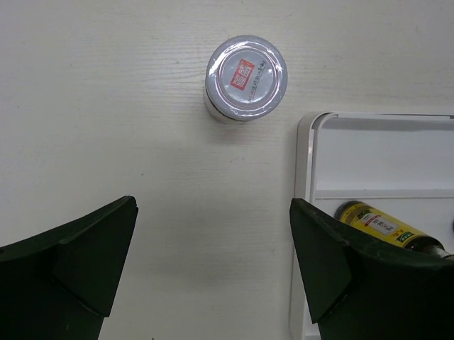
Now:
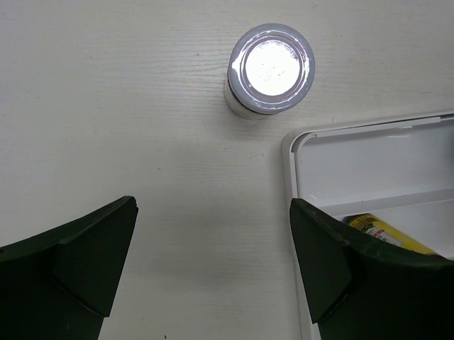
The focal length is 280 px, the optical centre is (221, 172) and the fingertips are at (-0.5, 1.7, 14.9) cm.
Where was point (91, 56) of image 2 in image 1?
[71, 64]
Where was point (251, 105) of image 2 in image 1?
[228, 113]
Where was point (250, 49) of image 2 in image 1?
[225, 60]
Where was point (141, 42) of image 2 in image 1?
[121, 51]
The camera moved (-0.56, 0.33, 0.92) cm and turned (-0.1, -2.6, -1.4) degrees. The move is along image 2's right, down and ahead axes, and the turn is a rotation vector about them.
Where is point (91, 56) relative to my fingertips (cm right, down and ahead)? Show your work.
Same point in image 1: (71, 64)
Lens distortion: small
Without the rotation = (71, 64) rotated by (0.1, 2.6, 1.4) degrees = (89, 62)
Shift in y = 62 − 56 = 6 px, too small to triangulate
Depth ≈ 28.0 cm
Right of the camera ≈ -13.2 cm
Down from the camera ≈ -11.8 cm
From the fingertips = (right, down, depth) − fingertips = (-13.2, -11.8, 28.0) − (-0.5, 1.7, 14.9) = (-12.7, -13.5, 13.1) cm
Is that point where the fingertips would close? no
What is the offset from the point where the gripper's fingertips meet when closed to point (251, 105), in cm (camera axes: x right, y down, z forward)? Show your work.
Same point in image 1: (228, 113)
Lens distortion: small
Without the rotation = (228, 113) rotated by (0.1, 2.6, 1.4) degrees = (242, 113)
Shift in x = 242 − 251 = -9 px, too small to triangulate
Depth ≈ 20.1 cm
Right of the camera = (x − centre x) × depth / focal length = (251 − 221) × 20.1 / 280 = 2.2 cm
Down from the camera = (y − centre y) × depth / focal length = (105 − 172) × 20.1 / 280 = -4.8 cm
From the fingertips = (right, down, depth) − fingertips = (2.2, -4.8, 20.1) − (-0.5, 1.7, 14.9) = (2.7, -6.5, 5.2) cm
Is that point where the fingertips would close? no
